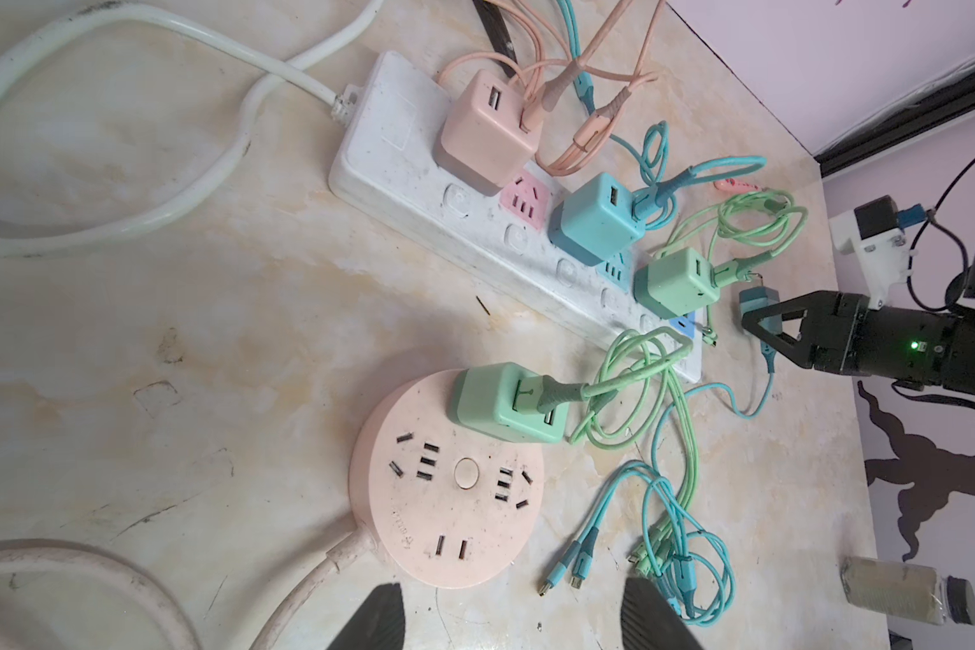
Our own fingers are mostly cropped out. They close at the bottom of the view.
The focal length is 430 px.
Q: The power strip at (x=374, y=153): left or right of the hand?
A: left
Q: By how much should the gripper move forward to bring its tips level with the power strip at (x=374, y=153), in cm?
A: about 17.1 centimeters
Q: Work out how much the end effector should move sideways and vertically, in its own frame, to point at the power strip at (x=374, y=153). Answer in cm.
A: left 6.6 centimeters; up 8.0 centimeters
